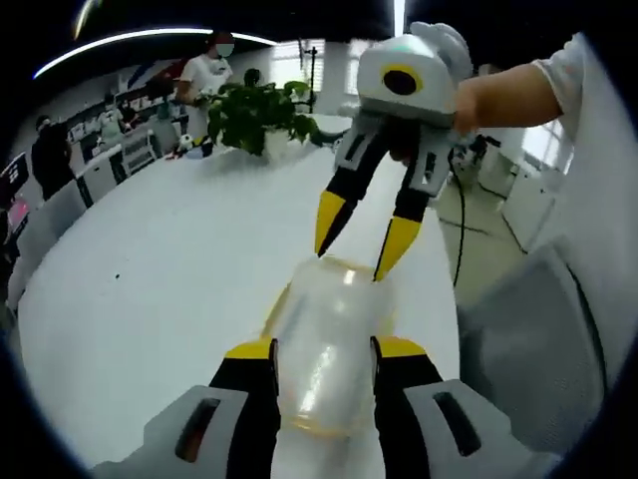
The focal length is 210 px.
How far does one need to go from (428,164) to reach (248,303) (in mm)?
266

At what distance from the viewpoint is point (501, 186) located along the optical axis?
2591 mm

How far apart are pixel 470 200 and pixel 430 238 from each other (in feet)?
9.059

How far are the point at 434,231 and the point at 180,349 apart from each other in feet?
1.673

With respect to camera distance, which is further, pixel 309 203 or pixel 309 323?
pixel 309 203

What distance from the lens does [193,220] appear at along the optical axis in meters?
0.401

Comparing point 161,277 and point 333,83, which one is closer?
point 161,277

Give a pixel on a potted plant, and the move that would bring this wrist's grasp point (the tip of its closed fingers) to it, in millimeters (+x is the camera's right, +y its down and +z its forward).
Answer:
(255,110), offset (-190, -417, 368)

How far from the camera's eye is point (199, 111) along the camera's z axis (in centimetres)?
102.5

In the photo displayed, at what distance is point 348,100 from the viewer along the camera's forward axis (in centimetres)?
435.4

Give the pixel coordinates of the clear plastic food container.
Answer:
[324, 364]

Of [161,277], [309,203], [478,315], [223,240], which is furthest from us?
[309,203]

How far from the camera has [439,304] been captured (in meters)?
0.282

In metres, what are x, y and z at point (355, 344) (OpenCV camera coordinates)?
(0.038, 0.128, 0.236)

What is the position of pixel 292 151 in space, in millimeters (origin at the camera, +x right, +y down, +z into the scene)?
(-120, -338, 747)

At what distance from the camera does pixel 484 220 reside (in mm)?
2065

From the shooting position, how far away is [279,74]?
13.273 ft

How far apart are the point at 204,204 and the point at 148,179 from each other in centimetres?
44.6

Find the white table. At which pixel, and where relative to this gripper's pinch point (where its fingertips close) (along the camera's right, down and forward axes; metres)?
(150, 299), offset (-0.277, 0.044, 0.119)

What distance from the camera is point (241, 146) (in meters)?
0.594
